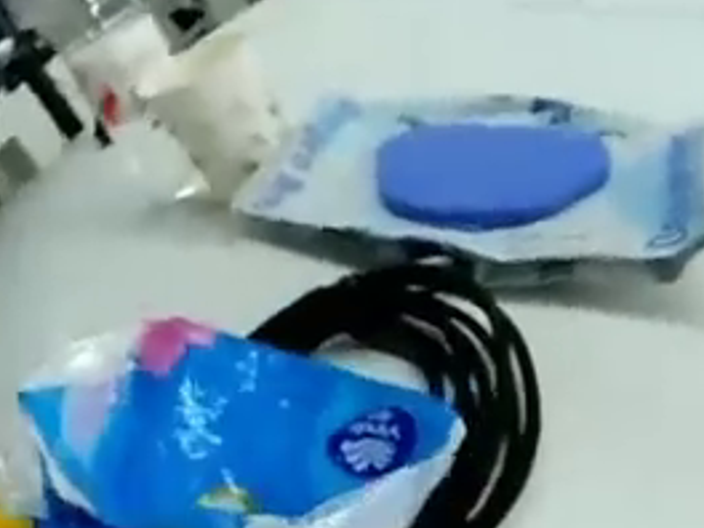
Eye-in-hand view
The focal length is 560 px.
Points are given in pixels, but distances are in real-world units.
Checking: how far is the spot at pixel (145, 212) from the spot at pixel (692, 374)? Roughly is fine.
32 cm.
Checking: how far is the spot at pixel (326, 294) from the spot at pixel (585, 137)? Roughly is fine.
14 cm.
Checking: how far is the spot at pixel (556, 510) from the spot at pixel (94, 273)? Roughly is fine.
29 cm.
